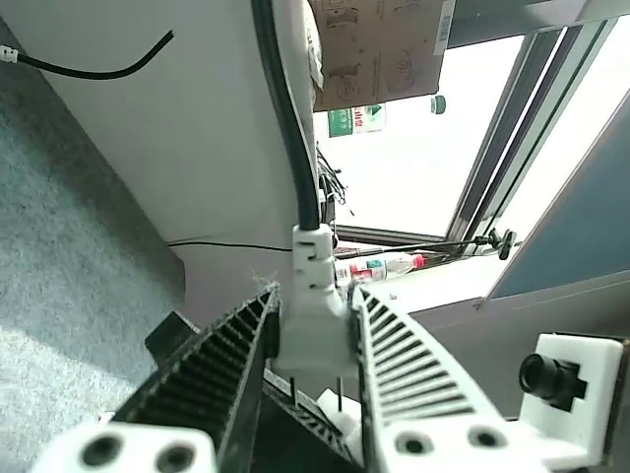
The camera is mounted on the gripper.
Euclidean distance the surface at x=154, y=286 to the white two-prong plug at x=313, y=330 (m):
0.560
lens-to-surface at x=69, y=254 distance (m):
0.419
distance between the surface at x=87, y=386 and the surface at x=129, y=102 (m):
0.305
depth diff the surface at x=154, y=286 - the surface at x=87, y=386 (m):
0.234
3D dist the surface at x=69, y=254 to the surface at x=31, y=395 (m):
0.142
straight-line distance the surface at x=4, y=459 to the surface at x=166, y=371 (m):
0.270
farther target (the surface at x=31, y=395, the white two-prong plug at x=313, y=330):
surface at x=31, y=395
